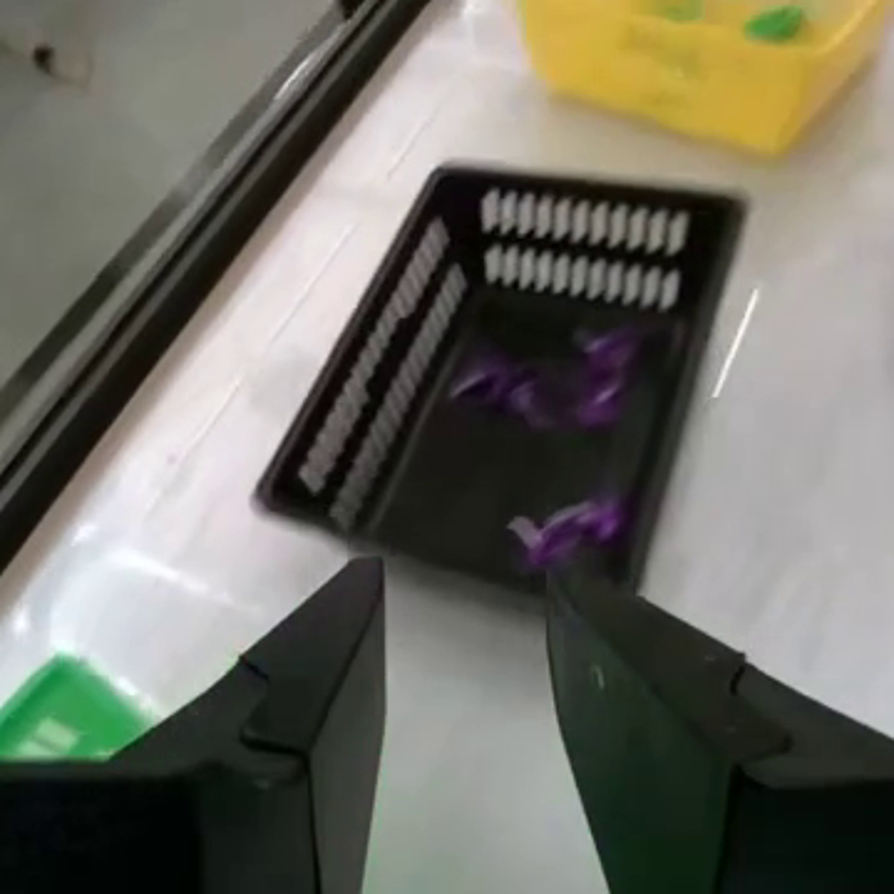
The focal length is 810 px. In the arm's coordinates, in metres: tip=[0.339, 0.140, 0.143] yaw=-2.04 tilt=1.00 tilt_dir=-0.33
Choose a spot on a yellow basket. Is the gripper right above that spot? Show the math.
Yellow basket: at (731, 88)
Spot straight below the gripper: (543, 825)
Offset right in the picture ≈ 0.106 m
Offset up in the picture ≈ 0.262 m
Picture right, in the arm's axes = (cos(yaw), sin(yaw)) = (cos(-2.04), sin(-2.04)) = (-0.452, -0.892)
Picture up, in the arm's axes = (-sin(yaw), cos(yaw)) = (0.892, -0.452)
Move = offset right · picture right + offset up · picture up = 0.106 · (-0.452, -0.892) + 0.262 · (0.892, -0.452) = (0.186, -0.213) m
Target = tip + move = (0.339, 0.140) + (0.186, -0.213) = (0.525, -0.073) m
Length of the move = √(0.186² + (-0.213)²) = 0.283 m
Lined up (within 0.02 m)? 0.283 ≥ 0.02, so no
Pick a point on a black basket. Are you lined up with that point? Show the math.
Black basket: at (532, 259)
Spot straight below the gripper: (543, 825)
Offset right in the picture ≈ 0.018 m
Offset up in the picture ≈ 0.195 m
Picture right, in the arm's axes = (cos(yaw), sin(yaw)) = (cos(-2.04), sin(-2.04)) = (-0.452, -0.892)
Picture up, in the arm's axes = (-sin(yaw), cos(yaw)) = (0.892, -0.452)
Move = offset right · picture right + offset up · picture up = 0.018 · (-0.452, -0.892) + 0.195 · (0.892, -0.452) = (0.166, -0.104) m
Target = tip + move = (0.339, 0.140) + (0.166, -0.104) = (0.505, 0.036) m
Length of the move = √(0.166² + (-0.104)²) = 0.196 m
Lined up (within 0.02 m)? 0.196 ≥ 0.02, so no
